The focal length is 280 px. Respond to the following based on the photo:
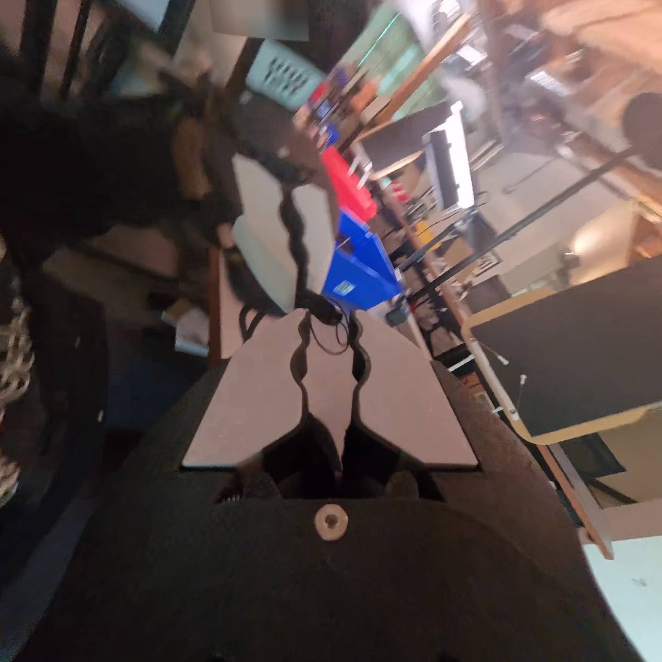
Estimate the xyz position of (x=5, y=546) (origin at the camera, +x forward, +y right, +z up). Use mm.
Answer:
(186, -218, -144)

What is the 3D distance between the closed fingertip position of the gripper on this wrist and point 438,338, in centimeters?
406.4

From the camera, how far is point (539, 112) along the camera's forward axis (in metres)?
4.108

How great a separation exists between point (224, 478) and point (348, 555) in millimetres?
30

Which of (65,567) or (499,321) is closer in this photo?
(65,567)

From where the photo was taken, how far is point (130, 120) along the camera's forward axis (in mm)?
237

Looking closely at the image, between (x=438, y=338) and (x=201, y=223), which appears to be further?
(x=438, y=338)

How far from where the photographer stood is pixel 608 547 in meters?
1.298

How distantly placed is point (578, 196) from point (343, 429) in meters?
5.886

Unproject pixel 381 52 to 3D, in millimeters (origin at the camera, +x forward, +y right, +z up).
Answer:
(4935, 904, 4947)

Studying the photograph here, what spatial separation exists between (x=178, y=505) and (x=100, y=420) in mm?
311

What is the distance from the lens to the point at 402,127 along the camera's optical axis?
1267 millimetres

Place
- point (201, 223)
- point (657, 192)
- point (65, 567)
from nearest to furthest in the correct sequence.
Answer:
point (201, 223) < point (65, 567) < point (657, 192)

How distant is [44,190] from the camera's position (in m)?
0.255

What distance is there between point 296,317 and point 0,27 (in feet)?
7.322

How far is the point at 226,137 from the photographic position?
161 millimetres

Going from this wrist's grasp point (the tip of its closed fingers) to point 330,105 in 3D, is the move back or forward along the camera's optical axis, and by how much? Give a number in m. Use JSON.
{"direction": "forward", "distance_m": 3.847}

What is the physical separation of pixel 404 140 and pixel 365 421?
1.475 m

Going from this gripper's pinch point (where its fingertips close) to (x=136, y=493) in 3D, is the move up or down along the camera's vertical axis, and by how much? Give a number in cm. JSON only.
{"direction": "down", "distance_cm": 4.2}

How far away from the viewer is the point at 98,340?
31.7cm

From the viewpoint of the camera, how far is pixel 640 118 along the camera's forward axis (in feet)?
4.290

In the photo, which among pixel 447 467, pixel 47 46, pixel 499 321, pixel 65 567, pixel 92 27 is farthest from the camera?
pixel 92 27

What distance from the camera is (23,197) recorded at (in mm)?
248

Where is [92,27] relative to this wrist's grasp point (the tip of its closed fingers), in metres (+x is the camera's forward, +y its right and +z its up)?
(1.360, -1.292, 1.637)

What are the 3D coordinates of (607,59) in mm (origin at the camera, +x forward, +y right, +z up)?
(3234, 3214, 3166)

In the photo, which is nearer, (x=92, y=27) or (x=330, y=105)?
(x=92, y=27)

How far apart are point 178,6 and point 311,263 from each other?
47.9 cm
